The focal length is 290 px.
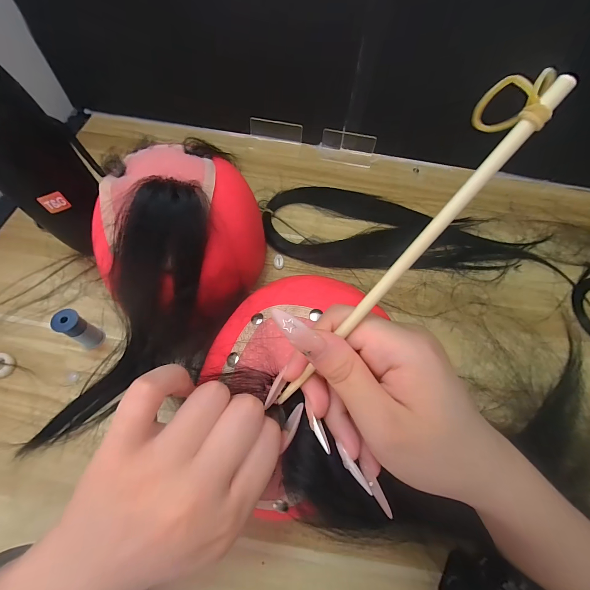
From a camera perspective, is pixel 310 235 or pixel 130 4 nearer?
pixel 310 235

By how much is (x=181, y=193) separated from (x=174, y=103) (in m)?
0.458

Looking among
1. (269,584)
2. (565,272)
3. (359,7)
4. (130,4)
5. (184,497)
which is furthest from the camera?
(359,7)

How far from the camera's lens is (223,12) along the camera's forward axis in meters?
0.520

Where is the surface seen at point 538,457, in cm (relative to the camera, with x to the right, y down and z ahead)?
(21.9, 14.6, 26.5)

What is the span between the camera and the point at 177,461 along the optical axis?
128 millimetres

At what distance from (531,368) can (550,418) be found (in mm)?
49

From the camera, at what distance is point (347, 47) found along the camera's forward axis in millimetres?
568

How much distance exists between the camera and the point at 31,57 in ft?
1.283

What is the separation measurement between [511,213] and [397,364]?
15.99 inches

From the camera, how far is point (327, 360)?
0.450 ft

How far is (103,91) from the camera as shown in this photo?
0.497 meters

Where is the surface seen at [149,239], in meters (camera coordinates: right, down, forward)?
(-0.117, -0.045, 0.237)

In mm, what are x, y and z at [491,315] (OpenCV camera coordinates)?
(228, 23, 342)

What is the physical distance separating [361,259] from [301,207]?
0.363 feet

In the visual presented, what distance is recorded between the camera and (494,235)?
0.398 meters

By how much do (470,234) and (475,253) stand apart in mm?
30

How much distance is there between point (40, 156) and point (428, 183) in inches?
18.11

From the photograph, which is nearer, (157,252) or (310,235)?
(157,252)

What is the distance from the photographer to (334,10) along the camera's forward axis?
1.754ft

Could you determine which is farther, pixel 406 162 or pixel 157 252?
pixel 406 162

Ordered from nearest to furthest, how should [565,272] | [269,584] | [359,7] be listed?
[269,584], [565,272], [359,7]

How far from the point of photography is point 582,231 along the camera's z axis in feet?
1.337
